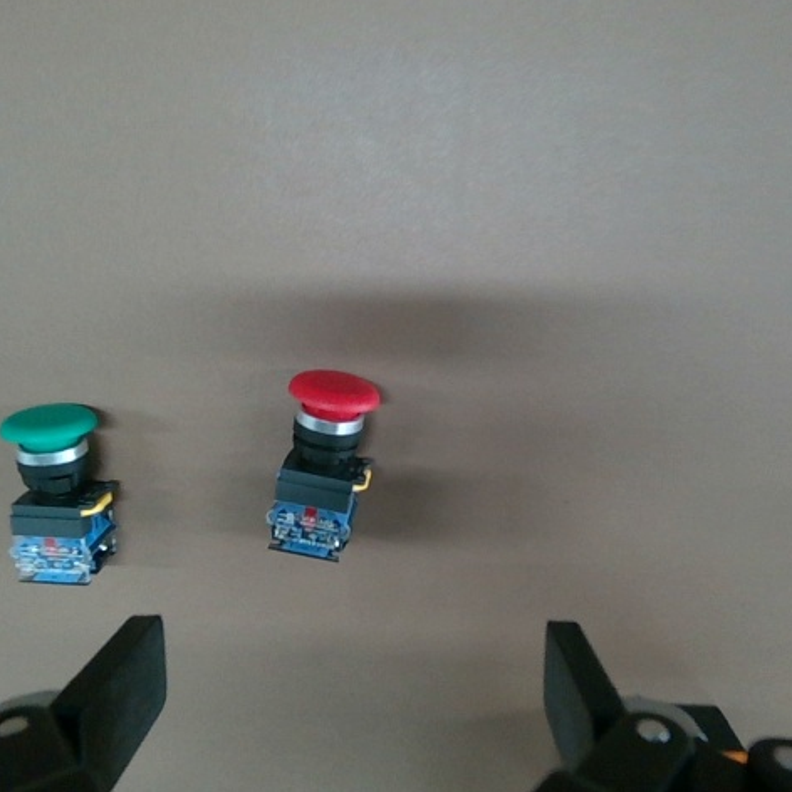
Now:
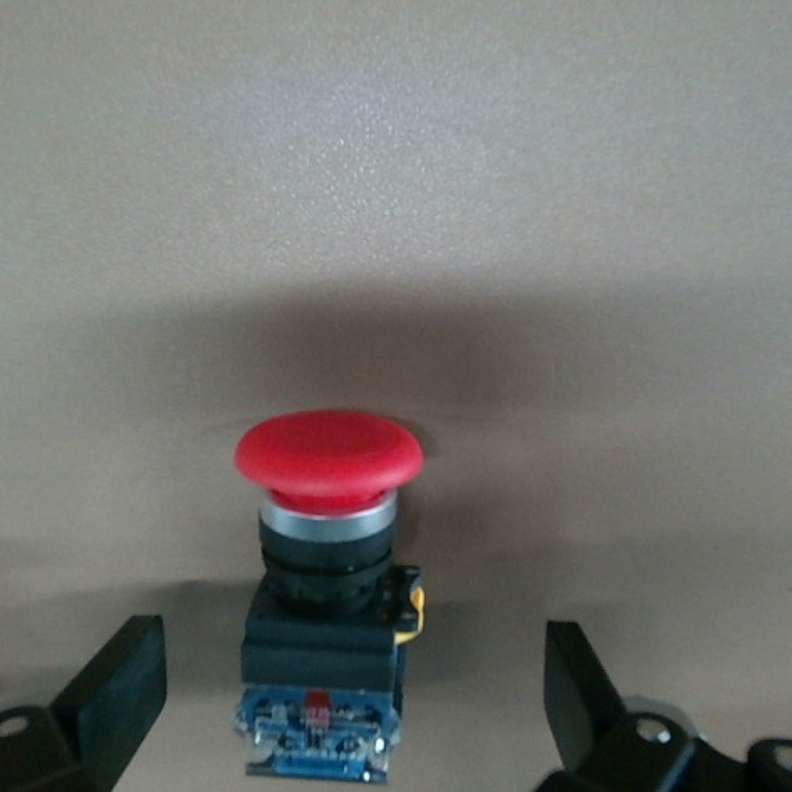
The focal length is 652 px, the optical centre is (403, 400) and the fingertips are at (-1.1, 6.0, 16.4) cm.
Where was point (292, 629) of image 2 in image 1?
[302, 475]
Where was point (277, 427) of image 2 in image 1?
[310, 375]
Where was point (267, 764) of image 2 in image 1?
[280, 544]
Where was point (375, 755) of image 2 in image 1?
[334, 547]
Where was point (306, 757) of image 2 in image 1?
[300, 543]
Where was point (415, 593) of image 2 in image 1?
[366, 470]
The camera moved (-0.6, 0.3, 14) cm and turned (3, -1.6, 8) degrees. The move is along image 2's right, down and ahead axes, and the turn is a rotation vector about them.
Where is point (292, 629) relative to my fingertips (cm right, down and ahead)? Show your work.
Match in image 1: (302, 475)
Lens distortion: small
Without the rotation = (302, 475) rotated by (-3, 1.6, -8) degrees = (334, 522)
Disparity in y = 522 - 629 = -107 px
Pixels from centre = 522 - 400 = 122 px
Depth = (focal length * move down - pixels from centre * move ahead) / disparity = (652 * 0.3 - 122 * 14) / (-107) = (195.6 - 1708) / (-107) = -1512.4 / (-107) = 14.1 cm
Right of the camera = (x - centre x) * depth / focal length = (292 - 403) * 14.1 / 652 = -2.4 cm
Down from the camera = (y - centre y) * depth / focal length = (629 - 400) * 14.1 / 652 = 5.0 cm
From the fingertips = (right, down, depth) - fingertips = (-2.4, 5.0, 14.1) - (-1.1, 6.0, 16.4) = (-1.3, -1.0, -2.3) cm
Between the fingers? maybe
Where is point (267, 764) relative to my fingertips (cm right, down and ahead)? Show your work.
Match in image 1: (280, 544)
Lens distortion: small
Without the rotation = (280, 544) rotated by (-3, 1.6, -8) degrees = (321, 594)
Disparity in y = 594 - 764 = -170 px
Pixels from centre = 594 - 400 = 194 px
Depth = (focal length * move down - pixels from centre * move ahead) / disparity = (652 * 0.3 - 194 * 14) / (-170) = (195.6 - 2716) / (-170) = -2520.4 / (-170) = 14.8 cm
Right of the camera = (x - centre x) * depth / focal length = (267 - 403) * 14.8 / 652 = -3.1 cm
Down from the camera = (y - centre y) * depth / focal length = (764 - 400) * 14.8 / 652 = 8.3 cm
From the fingertips = (right, down, depth) - fingertips = (-3.1, 8.3, 14.8) - (-1.1, 6.0, 16.4) = (-2.0, 2.3, -1.6) cm
Between the fingers? no
